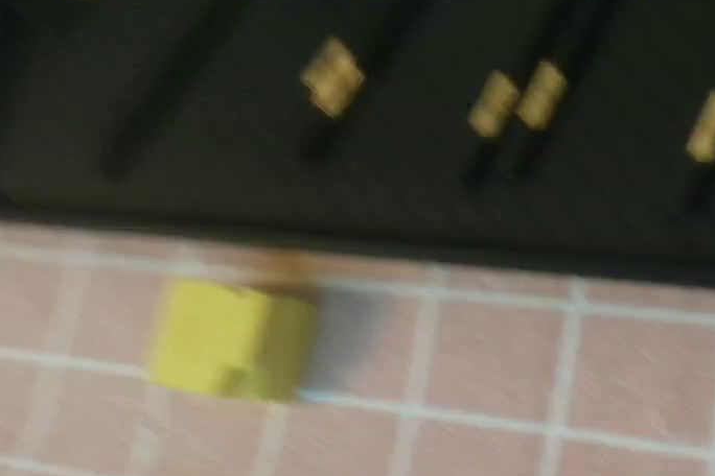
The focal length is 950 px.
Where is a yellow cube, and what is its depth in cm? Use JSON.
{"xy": [231, 340], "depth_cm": 30.5}
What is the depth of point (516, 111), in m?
0.32
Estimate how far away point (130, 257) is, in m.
0.37
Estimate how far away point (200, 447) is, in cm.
34.1
